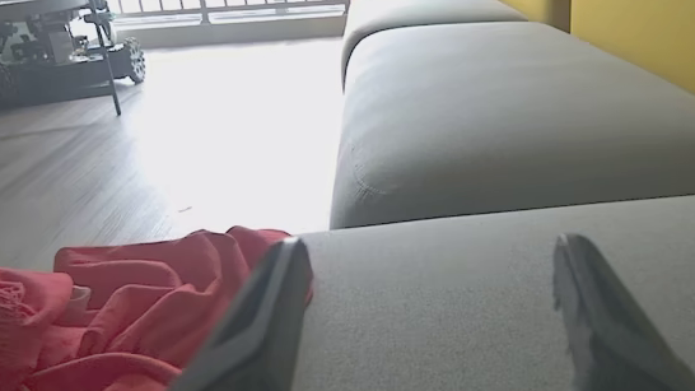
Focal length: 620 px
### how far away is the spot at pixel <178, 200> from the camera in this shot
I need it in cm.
Roughly 168 cm from the viewpoint.

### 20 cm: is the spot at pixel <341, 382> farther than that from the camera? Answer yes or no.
Yes

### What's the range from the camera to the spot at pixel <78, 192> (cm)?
179 cm from the camera.

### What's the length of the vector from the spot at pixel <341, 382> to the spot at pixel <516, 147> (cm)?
Somewhere around 48 cm.

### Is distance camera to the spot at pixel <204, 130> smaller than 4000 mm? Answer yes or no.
Yes

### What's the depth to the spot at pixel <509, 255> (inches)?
About 18 in.

